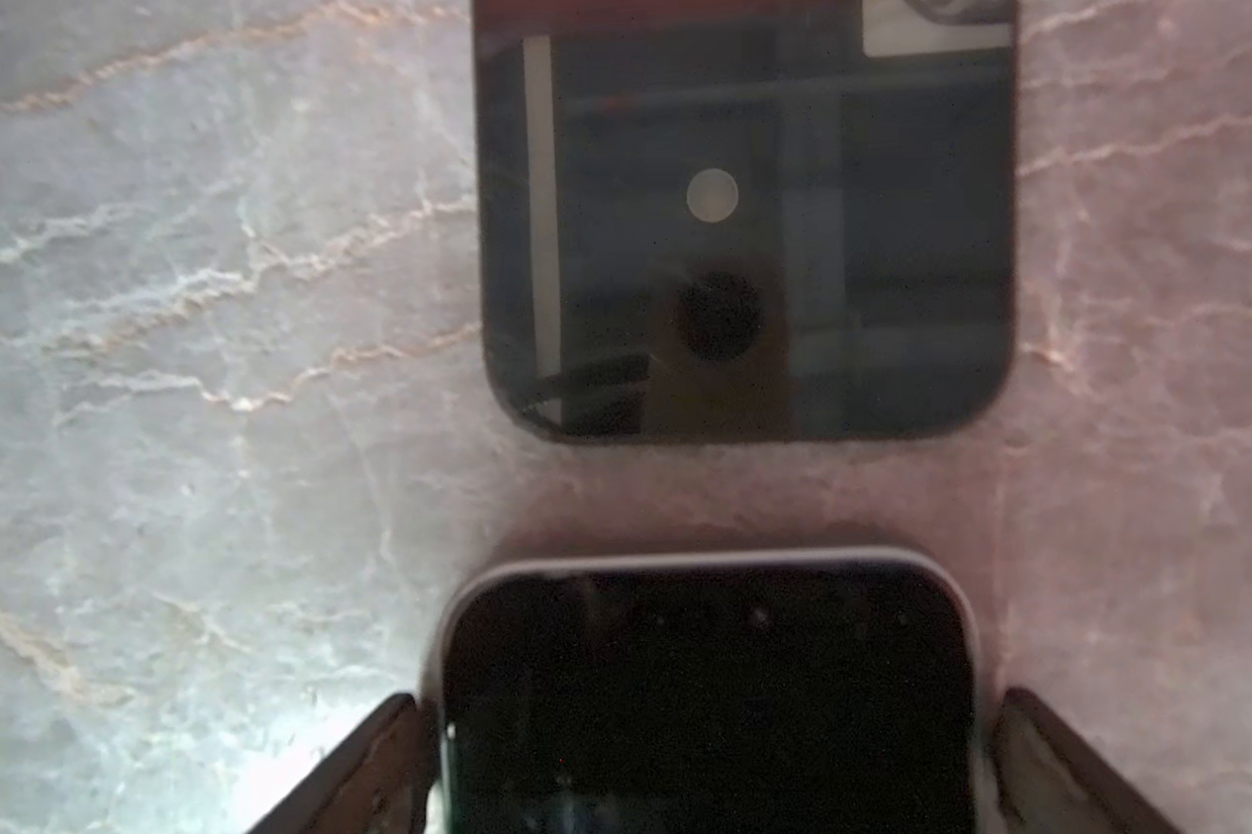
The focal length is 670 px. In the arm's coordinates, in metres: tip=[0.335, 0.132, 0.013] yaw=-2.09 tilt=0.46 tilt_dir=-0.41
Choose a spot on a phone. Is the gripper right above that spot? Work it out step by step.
Phone: pixel (712, 755)
Where the gripper would land: (691, 734)
Error right in the image ≈ 0.003 m
Error up in the image ≈ 0.001 m
Image right, in the arm's axes = (cos(yaw), sin(yaw)) = (cos(-2.09), sin(-2.09)) = (-0.496, -0.868)
Image up, in the arm's axes = (-sin(yaw), cos(yaw)) = (0.868, -0.496)
Move = error right × image right + error up × image up = 0.003 × (-0.496, -0.868) + 0.001 × (0.868, -0.496) = (-0.001, -0.003) m
New position = tip + move = (0.335, 0.132) + (-0.001, -0.003) = (0.334, 0.129) m
Length of the move = √((-0.001)² + (-0.003)²) = 0.003 m
Lined up (within 0.02 m)? 0.003 < 0.02, so yes
